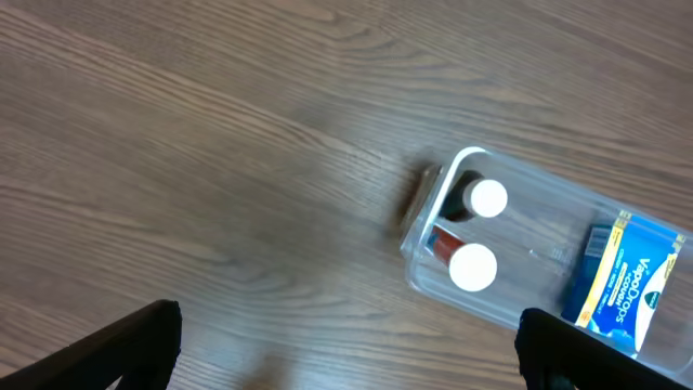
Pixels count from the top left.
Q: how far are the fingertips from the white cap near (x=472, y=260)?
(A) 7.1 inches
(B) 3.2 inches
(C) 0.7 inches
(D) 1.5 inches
(A)

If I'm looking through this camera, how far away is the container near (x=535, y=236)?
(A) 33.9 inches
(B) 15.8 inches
(B)

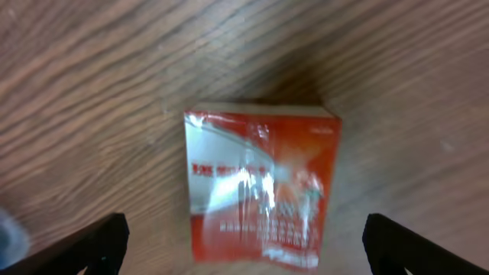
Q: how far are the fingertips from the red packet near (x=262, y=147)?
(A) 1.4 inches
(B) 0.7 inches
(A)

